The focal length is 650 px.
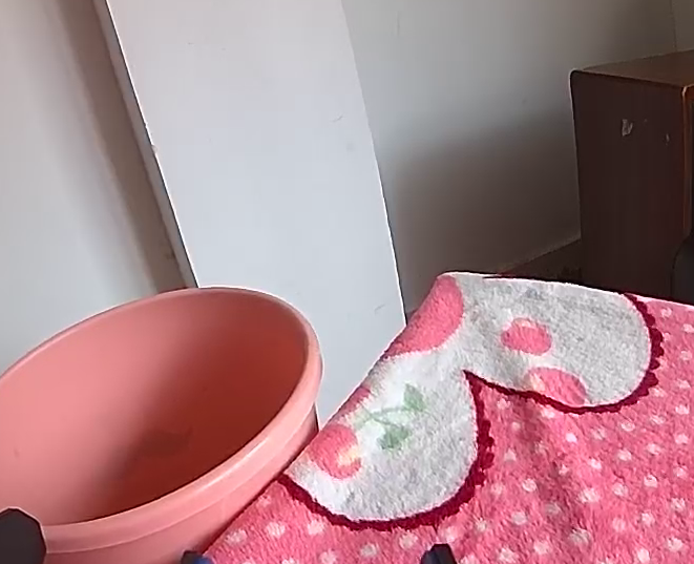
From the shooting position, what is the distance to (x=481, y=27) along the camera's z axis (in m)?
1.147

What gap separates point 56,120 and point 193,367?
47.1cm

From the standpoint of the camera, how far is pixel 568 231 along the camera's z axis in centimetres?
142.4

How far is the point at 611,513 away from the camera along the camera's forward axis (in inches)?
9.46

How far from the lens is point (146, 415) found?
464 mm

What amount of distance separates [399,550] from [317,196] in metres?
0.622

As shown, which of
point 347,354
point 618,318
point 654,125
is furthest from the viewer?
point 347,354

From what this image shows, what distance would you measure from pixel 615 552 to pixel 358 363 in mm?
725

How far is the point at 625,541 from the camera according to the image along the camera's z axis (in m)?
0.227

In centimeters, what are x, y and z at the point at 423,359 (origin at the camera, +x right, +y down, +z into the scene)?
(4.3, 4.3, 35.8)

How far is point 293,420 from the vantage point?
0.292 m

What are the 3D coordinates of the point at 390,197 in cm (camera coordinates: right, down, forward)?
(7.8, -15.3, 116.7)

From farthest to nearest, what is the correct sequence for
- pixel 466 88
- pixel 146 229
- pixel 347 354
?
pixel 466 88 > pixel 347 354 > pixel 146 229

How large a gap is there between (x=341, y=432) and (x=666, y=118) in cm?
62.6

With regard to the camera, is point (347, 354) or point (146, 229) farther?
point (347, 354)

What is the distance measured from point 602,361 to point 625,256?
0.583 metres

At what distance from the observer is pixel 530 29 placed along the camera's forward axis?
120.2 centimetres

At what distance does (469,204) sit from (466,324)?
2.991 ft

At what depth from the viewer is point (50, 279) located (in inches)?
31.43

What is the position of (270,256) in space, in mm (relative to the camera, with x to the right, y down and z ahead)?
(-97, -33, 824)

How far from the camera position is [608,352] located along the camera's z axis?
0.335 metres

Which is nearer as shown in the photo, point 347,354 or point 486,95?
point 347,354

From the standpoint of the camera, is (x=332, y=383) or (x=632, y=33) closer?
(x=332, y=383)
